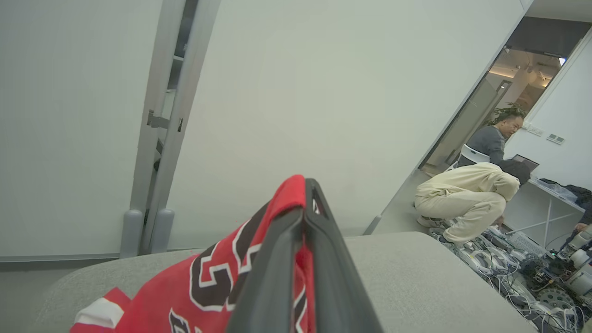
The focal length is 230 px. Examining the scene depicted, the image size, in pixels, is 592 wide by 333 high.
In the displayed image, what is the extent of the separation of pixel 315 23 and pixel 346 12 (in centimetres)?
8.4

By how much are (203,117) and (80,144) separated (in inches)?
9.41

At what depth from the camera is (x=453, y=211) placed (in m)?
1.551

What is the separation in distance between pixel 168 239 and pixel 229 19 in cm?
57.5

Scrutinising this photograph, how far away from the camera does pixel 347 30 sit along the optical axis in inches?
21.11

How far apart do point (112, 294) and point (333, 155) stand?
2.065 feet

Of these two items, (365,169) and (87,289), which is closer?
(87,289)

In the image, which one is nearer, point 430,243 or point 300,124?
point 300,124

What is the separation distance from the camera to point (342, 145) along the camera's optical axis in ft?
2.420

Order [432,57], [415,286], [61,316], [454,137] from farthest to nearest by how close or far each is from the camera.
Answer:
[454,137], [432,57], [415,286], [61,316]

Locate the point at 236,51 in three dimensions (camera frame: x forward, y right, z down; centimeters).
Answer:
(46.2, -12.3, -23.5)

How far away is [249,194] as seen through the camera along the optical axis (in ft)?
2.243

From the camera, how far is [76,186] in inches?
18.14

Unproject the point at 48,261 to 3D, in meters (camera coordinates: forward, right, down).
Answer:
(0.515, -0.599, 0.231)

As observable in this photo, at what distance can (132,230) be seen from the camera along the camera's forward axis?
0.557 meters

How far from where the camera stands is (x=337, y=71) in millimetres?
588

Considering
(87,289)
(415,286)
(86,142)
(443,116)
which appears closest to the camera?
(87,289)

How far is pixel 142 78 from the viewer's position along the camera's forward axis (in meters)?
0.421

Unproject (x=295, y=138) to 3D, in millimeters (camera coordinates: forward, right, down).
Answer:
(644, -1, -79)

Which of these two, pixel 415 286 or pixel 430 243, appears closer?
pixel 415 286

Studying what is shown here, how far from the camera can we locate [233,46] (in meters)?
0.456

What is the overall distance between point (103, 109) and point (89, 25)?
0.469 feet

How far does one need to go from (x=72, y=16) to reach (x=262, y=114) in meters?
0.370
